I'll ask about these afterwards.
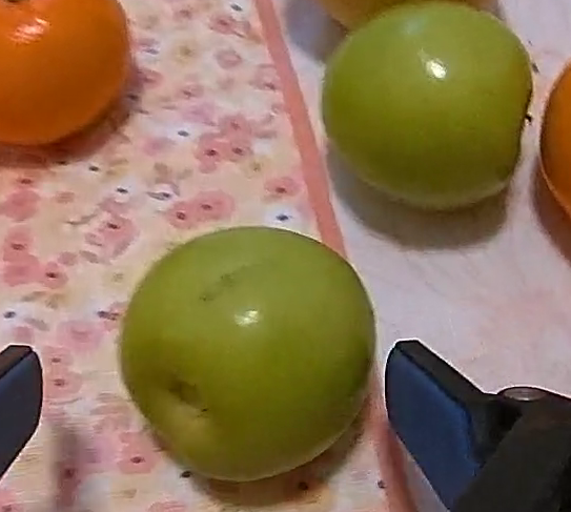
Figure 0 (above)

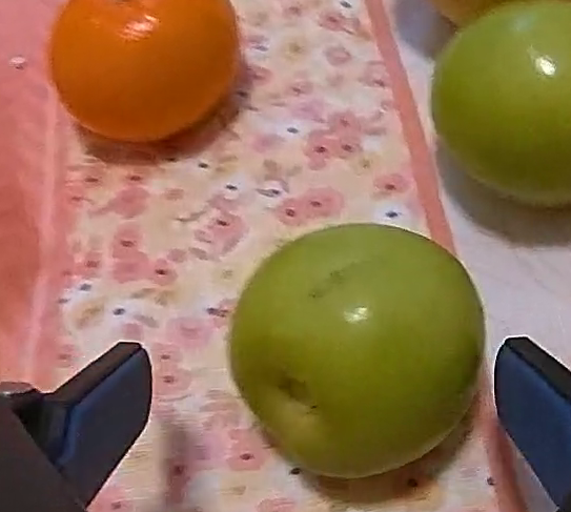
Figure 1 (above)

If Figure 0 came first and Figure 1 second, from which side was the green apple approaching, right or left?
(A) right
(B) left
(B)
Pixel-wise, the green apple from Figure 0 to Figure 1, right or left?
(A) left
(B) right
(B)
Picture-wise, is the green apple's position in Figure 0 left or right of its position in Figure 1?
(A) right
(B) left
(B)
